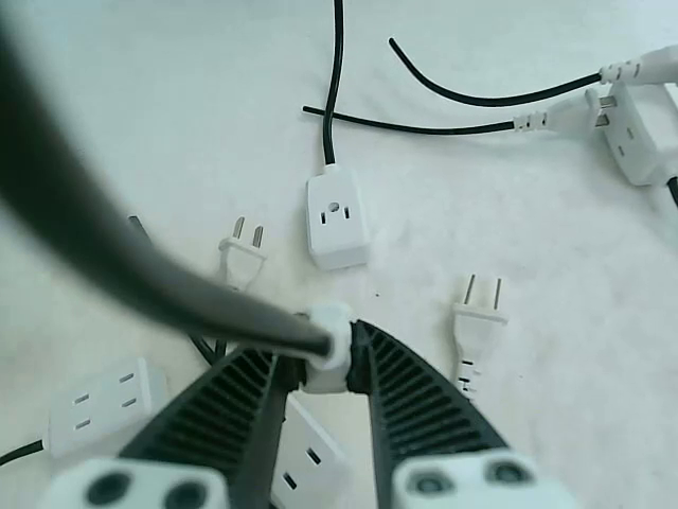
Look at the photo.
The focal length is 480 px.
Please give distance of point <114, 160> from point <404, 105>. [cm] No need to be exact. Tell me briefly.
Looks like 18 cm.
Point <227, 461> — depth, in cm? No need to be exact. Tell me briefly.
Approximately 8 cm.
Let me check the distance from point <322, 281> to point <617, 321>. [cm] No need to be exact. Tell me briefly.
That's roughly 13 cm.
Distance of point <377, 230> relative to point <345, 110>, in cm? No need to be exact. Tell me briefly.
It's about 9 cm.
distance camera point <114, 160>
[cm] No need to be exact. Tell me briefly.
The camera is 30 cm from point <114, 160>.
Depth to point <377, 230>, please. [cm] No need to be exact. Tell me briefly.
Its depth is about 25 cm.
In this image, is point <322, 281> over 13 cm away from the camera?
yes
